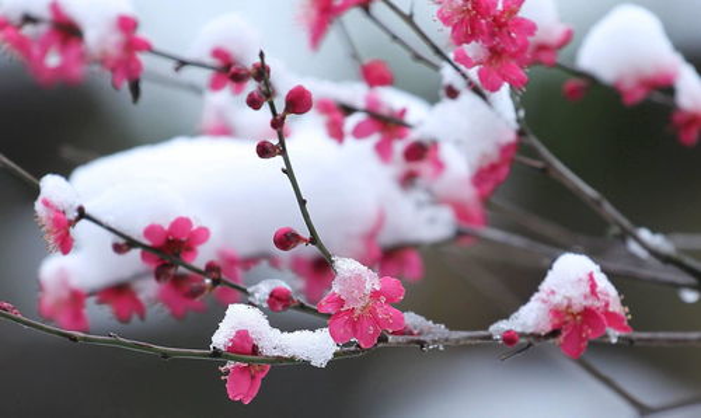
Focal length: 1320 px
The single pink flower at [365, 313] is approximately 22 mm in width.
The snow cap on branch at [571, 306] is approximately 41 mm in width.
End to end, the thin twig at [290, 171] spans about 62 mm.
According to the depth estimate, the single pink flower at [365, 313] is 371 mm from the camera.
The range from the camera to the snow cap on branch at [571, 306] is 405 mm.
